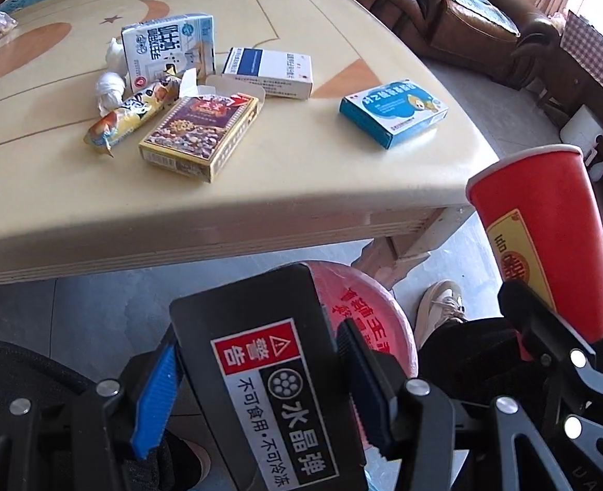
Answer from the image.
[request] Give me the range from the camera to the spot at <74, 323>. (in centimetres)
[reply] around 55.5 centimetres
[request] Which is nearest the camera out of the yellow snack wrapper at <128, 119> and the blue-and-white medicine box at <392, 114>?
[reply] the yellow snack wrapper
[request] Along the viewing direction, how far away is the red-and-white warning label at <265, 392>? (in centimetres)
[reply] around 9.6 centimetres
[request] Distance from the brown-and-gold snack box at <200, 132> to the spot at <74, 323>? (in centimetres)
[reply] around 60.0 centimetres
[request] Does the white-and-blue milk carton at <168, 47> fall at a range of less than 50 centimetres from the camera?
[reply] yes
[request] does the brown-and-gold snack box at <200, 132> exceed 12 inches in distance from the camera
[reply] no
